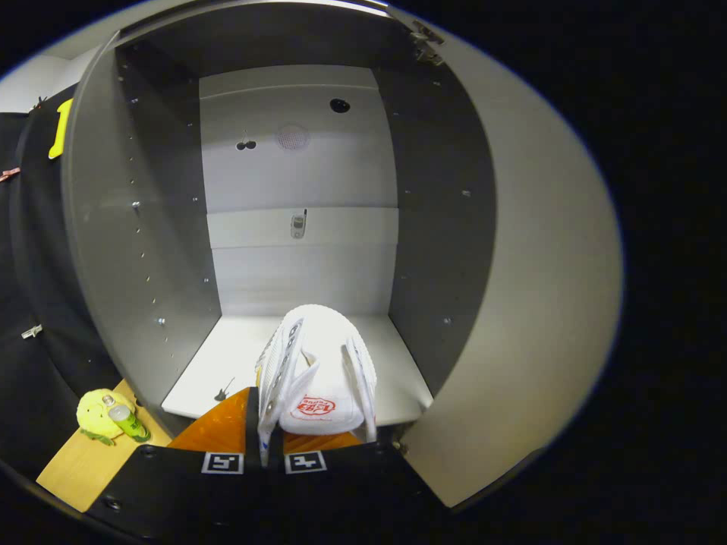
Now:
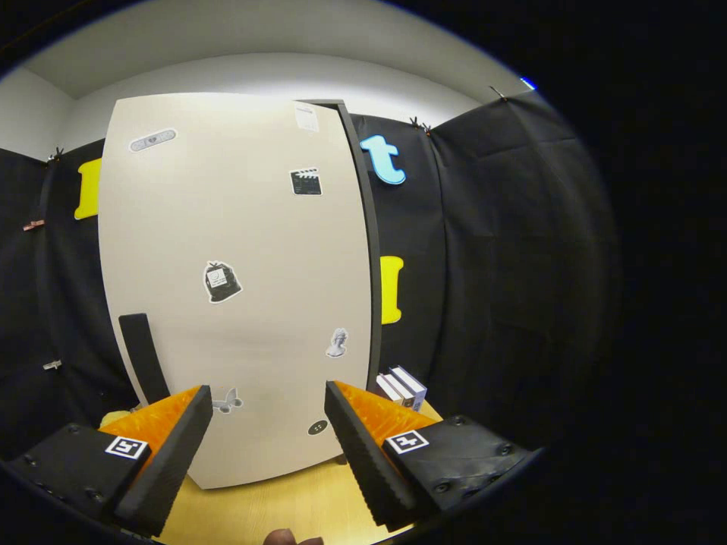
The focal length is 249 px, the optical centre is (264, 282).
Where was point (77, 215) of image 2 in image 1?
[51, 153]
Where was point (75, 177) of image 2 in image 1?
[53, 117]
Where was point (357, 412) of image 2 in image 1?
moved
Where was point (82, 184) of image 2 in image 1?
[59, 122]
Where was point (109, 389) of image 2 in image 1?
[94, 354]
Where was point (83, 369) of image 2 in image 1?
[64, 331]
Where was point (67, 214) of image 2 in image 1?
[42, 154]
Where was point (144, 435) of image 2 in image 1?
on the gripper
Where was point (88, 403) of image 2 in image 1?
[76, 372]
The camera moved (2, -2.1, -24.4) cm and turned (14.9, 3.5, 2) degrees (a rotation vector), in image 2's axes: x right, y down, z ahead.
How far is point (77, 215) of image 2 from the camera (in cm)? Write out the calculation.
Match in image 1: (51, 153)
Lens distortion: too large to triangulate
Estimated depth ~ 79.5 cm
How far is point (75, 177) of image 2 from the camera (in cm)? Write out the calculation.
Match in image 1: (53, 117)
Lens distortion: too large to triangulate
Estimated depth ~ 78.7 cm
